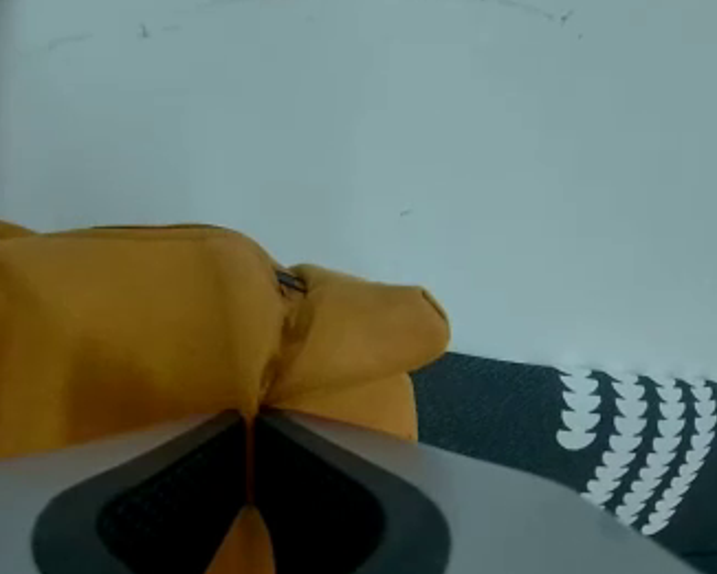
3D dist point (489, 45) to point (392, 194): 131 millimeters
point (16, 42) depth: 174 millimeters
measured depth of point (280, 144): 244 millimeters
